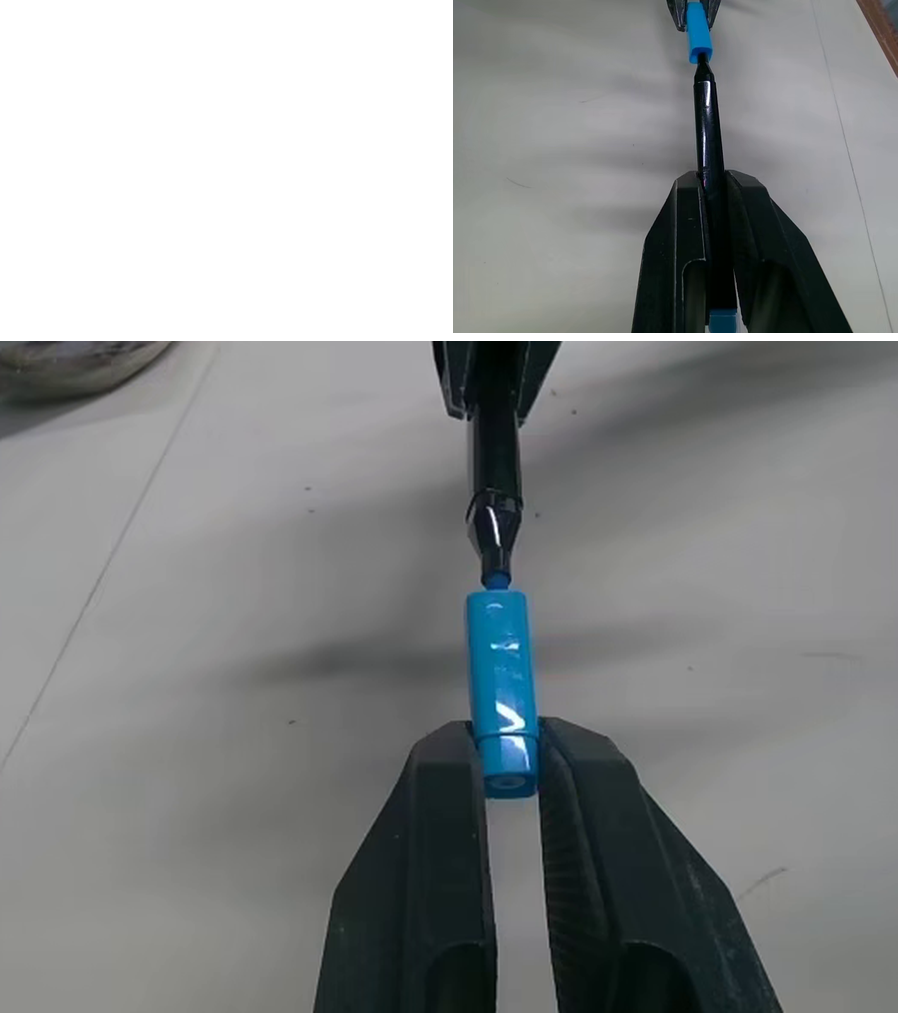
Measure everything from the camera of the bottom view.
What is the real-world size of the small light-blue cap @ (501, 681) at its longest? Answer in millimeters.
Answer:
Around 35 mm, longest side.
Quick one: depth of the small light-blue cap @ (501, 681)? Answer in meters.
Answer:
I'd say 0.104 m.
